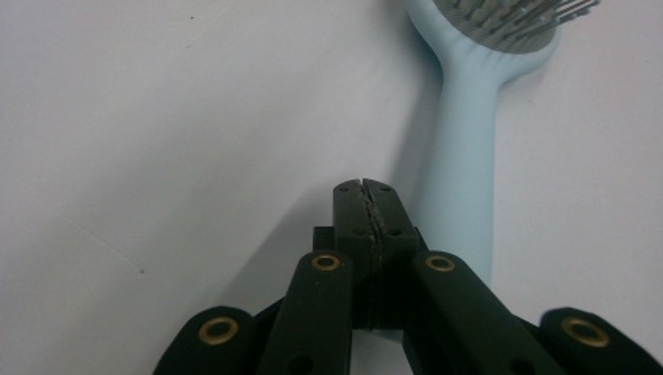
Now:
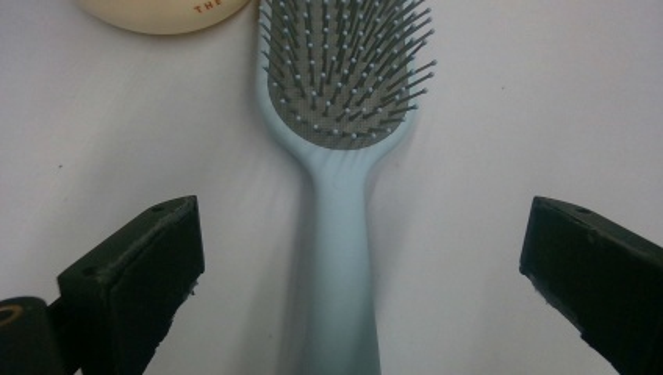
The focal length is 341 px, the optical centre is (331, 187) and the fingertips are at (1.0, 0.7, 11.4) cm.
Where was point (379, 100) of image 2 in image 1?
[540, 5]
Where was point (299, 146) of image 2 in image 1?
[444, 31]
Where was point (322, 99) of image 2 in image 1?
out of view
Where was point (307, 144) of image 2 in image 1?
[453, 31]
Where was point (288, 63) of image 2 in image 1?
out of view
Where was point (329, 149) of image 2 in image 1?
[474, 42]
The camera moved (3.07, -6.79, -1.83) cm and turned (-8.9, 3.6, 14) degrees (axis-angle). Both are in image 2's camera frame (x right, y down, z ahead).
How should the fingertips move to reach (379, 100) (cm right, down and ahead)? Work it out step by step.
Same point in image 1: (540, 5)
Lens distortion: small
Without the rotation = (540, 5) rotated by (8.9, -3.6, -14) degrees = (473, -110)
Disparity in y = -110 − 100 = -210 px
Pixels from centre = -110 − 187 = -297 px
Depth = (focal length × move down − pixels from centre × move ahead) ÷ disparity = (341 × (-6.79) − (-297) × (-1.83)) ÷ (-210) = (-2315.39 − 543.51) ÷ (-210) = -2858.9 ÷ (-210) = 13.6 cm
Right of the camera = (x − centre x) × depth ÷ focal length = (379 − 331) × 13.6 ÷ 341 = 1.9 cm
Down from the camera = (y − centre y) × depth ÷ focal length = (100 − 187) × 13.6 ÷ 341 = -3.5 cm
From the fingertips = (right, down, depth) − fingertips = (1.9, -3.5, 13.6) − (1.0, 0.7, 11.4) = (0.9, -4.2, 2.2) cm
Would closing now pinch that exact spot? no
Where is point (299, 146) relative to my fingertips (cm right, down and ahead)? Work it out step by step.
Same point in image 1: (444, 31)
Lens distortion: small
Without the rotation = (444, 31) rotated by (8.9, -3.6, -14) degrees = (380, -58)
Disparity in y = -58 − 146 = -204 px
Pixels from centre = -58 − 187 = -245 px
Depth = (focal length × move down − pixels from centre × move ahead) ÷ disparity = (341 × (-6.79) − (-245) × (-1.83)) ÷ (-204) = (-2315.39 − 448.35) ÷ (-204) = -2763.74 ÷ (-204) = 13.5 cm
Right of the camera = (x − centre x) × depth ÷ focal length = (299 − 331) × 13.5 ÷ 341 = -1.3 cm
Down from the camera = (y − centre y) × depth ÷ focal length = (146 − 187) × 13.5 ÷ 341 = -1.6 cm
From the fingertips = (right, down, depth) − fingertips = (-1.3, -1.6, 13.5) − (1.0, 0.7, 11.4) = (-2.3, -2.3, 2.1) cm
Would closing now pinch that exact spot? no
